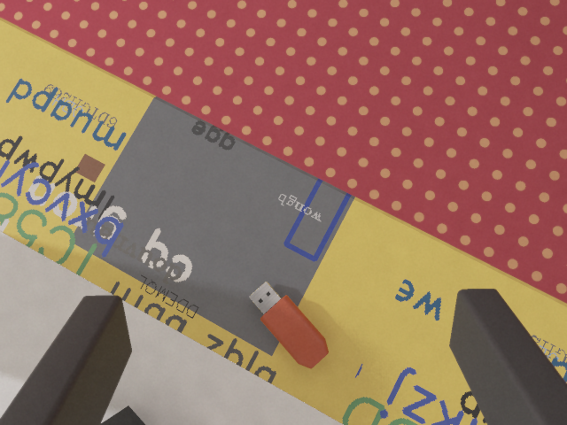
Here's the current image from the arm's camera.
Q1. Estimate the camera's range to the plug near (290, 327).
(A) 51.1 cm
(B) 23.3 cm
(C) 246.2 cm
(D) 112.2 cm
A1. B

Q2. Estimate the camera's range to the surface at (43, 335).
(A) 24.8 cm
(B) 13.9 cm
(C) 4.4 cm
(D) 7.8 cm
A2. A

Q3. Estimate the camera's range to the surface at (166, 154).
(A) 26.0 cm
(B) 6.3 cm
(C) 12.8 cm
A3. A

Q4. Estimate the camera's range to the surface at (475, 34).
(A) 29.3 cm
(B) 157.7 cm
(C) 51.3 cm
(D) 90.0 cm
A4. D

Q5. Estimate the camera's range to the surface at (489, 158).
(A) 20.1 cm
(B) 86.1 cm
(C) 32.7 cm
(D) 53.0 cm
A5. B

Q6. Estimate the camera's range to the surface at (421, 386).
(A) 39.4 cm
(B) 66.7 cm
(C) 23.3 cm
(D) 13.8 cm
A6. C

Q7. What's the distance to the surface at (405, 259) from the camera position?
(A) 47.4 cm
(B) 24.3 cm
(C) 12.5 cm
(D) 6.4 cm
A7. B

